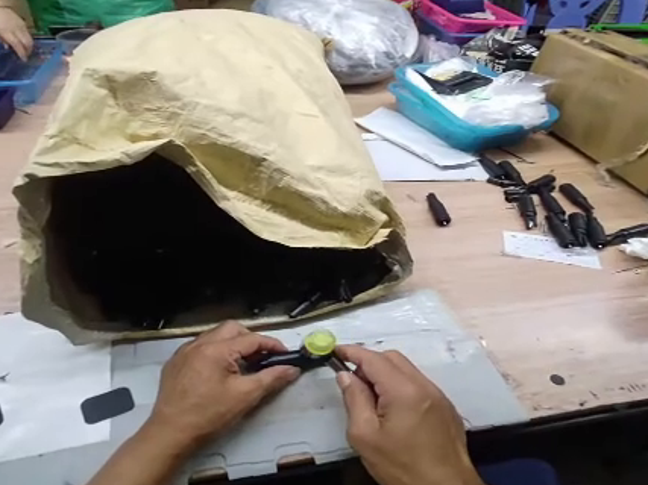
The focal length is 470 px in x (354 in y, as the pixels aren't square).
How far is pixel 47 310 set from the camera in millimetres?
397

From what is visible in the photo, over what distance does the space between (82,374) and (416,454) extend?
0.29 metres

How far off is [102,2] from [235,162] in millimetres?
984

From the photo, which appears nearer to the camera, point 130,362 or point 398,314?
point 130,362

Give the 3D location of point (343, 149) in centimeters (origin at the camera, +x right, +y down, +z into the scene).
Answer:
(2.0, -13.2, 49.4)

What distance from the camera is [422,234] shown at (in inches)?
24.60

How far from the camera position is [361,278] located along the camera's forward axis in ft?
1.67

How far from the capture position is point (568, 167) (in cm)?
76.1

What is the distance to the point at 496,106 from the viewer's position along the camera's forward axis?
0.73 metres

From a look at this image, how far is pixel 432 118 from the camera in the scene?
770 mm

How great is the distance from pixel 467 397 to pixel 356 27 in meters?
0.82

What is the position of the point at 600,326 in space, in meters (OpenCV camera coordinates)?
(0.281, 0.110, 0.530)

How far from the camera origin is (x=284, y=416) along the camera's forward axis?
419 millimetres

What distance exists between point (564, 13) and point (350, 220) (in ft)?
5.42

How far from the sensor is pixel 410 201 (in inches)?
26.31

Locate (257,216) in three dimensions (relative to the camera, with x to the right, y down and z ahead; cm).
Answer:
(-6.1, -3.3, 42.8)

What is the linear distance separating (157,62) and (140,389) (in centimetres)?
37.6

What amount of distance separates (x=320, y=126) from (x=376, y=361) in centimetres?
30.4

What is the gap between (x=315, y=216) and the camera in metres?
0.45
